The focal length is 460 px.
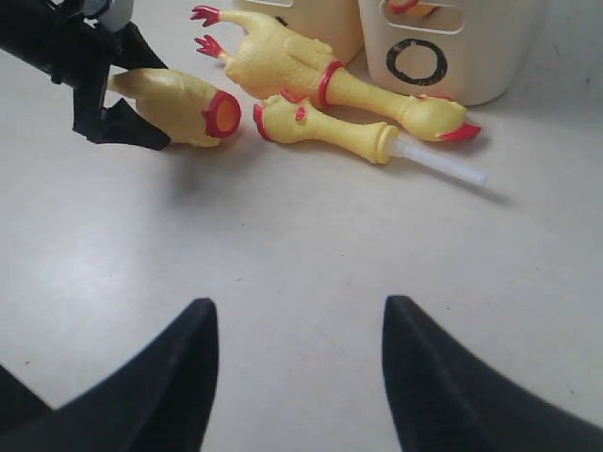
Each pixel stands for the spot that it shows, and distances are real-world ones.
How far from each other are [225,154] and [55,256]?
20.4 centimetres

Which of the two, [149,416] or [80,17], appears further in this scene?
[80,17]

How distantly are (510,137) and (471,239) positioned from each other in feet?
0.428

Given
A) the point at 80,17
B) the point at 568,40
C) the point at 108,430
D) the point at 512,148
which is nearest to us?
the point at 108,430

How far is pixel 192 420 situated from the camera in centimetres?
9.6

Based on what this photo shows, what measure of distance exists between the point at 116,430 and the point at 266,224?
1.270 feet

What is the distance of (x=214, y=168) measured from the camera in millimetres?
513

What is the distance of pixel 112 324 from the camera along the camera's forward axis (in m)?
0.414

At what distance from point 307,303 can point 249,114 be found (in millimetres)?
263

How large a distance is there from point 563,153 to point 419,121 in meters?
0.134

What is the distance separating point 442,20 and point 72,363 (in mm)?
444

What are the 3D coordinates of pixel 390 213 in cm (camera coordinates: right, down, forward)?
(8.4, 0.7, 43.2)

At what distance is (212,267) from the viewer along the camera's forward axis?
43.2 centimetres

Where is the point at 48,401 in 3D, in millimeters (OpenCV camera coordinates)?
(-205, 160, 383)

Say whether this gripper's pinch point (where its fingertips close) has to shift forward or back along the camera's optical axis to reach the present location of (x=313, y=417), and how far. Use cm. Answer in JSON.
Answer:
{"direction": "forward", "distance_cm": 21.7}

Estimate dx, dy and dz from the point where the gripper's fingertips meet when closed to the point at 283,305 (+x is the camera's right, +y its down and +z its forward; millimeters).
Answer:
(-14, 53, 274)

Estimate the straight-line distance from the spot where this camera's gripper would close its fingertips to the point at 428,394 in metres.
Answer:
0.042

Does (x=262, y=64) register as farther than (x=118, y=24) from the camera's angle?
Yes

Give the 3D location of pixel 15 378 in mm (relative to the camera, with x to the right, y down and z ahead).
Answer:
(-244, 148, 401)

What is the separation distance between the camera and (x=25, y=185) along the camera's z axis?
553mm

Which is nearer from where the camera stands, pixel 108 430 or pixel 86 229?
pixel 108 430

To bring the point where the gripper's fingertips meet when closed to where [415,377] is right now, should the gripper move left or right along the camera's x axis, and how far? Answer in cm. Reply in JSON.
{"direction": "right", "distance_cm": 2.3}

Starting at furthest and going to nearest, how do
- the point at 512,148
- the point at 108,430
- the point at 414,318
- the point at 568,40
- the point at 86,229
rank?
the point at 568,40 → the point at 86,229 → the point at 512,148 → the point at 414,318 → the point at 108,430

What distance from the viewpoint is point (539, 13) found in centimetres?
48.1

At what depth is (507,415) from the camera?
0.067 meters

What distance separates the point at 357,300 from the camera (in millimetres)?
385

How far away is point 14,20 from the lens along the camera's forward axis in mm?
371
